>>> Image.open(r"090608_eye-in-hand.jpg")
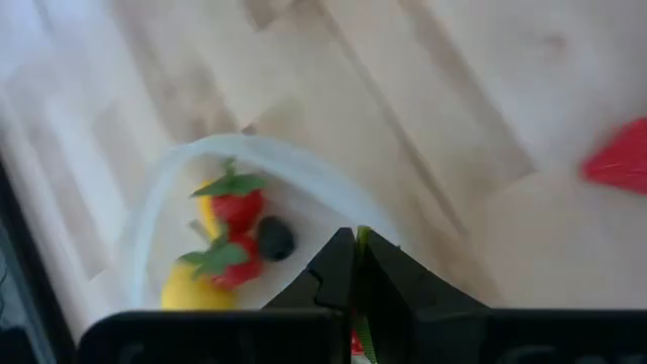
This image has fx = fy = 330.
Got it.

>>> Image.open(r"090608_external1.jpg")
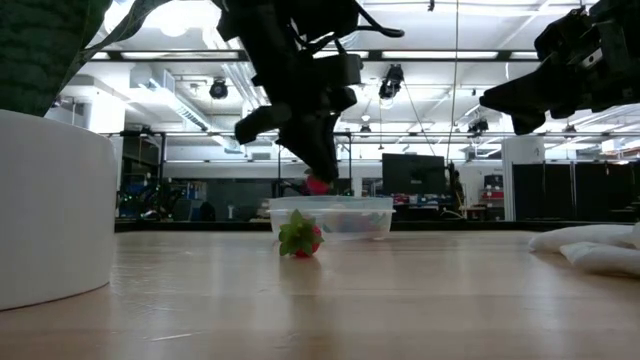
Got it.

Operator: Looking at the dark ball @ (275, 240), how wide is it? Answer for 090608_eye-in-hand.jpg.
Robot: ~21 millimeters
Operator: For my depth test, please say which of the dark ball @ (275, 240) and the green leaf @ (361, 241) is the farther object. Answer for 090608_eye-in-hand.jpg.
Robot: the dark ball
